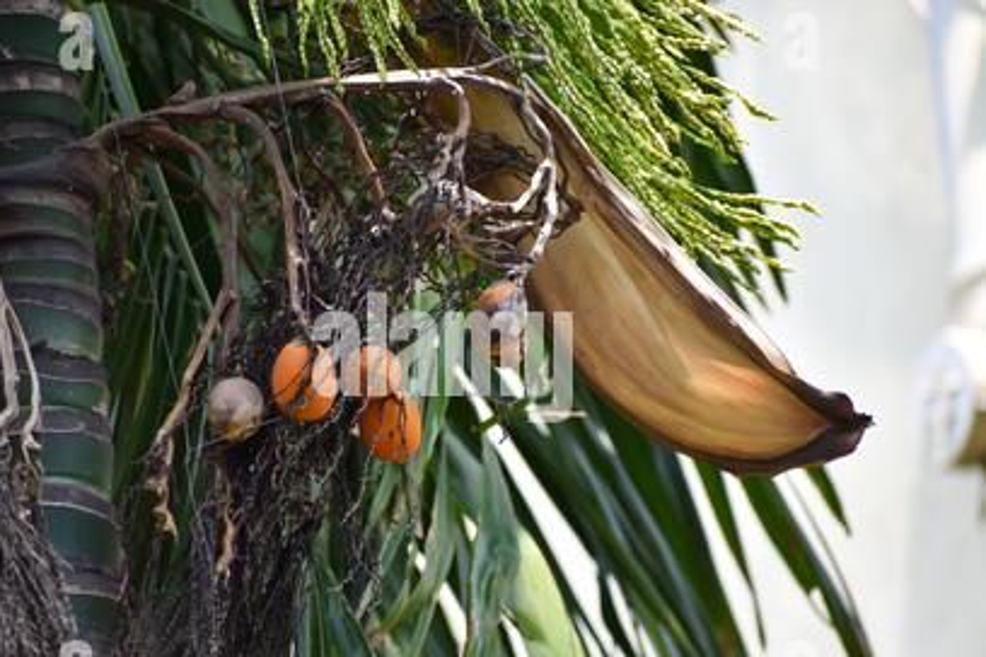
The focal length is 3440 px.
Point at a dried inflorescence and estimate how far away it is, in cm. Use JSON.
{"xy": [310, 462], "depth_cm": 211.7}
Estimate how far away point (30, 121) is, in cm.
224.6
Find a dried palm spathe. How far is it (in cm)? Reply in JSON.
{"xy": [668, 324], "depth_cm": 217.9}
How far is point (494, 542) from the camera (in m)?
2.857
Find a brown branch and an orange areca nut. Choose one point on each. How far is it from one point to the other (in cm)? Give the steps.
Brown branch: pixel (177, 419), depth ≈ 207.2 cm
Orange areca nut: pixel (303, 380), depth ≈ 205.7 cm
Gap in the image plane ≈ 8.0 cm
Depth gap = 207.2 - 205.7 = 1.5 cm
Straight-line distance = sqrt(gap in the image plane^2 + depth gap^2) = sqrt(8.0^2 + 1.5^2) = 8.1 cm
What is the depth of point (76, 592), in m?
2.120
